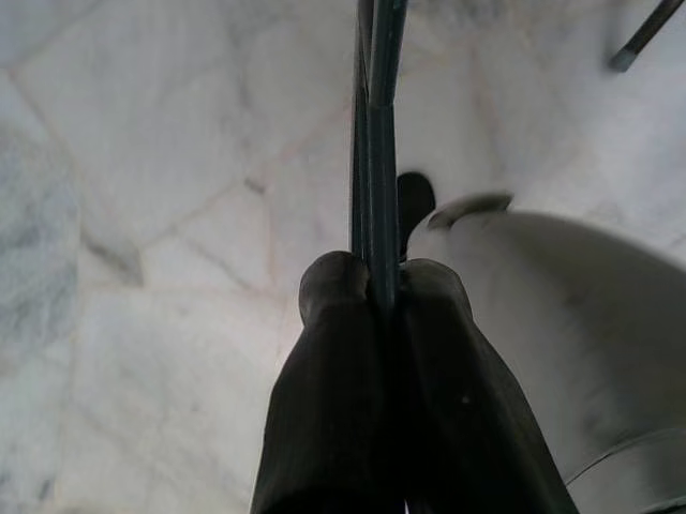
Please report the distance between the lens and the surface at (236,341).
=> The surface at (236,341) sits about 643 millimetres away.
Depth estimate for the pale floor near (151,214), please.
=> Looks like 622 millimetres.
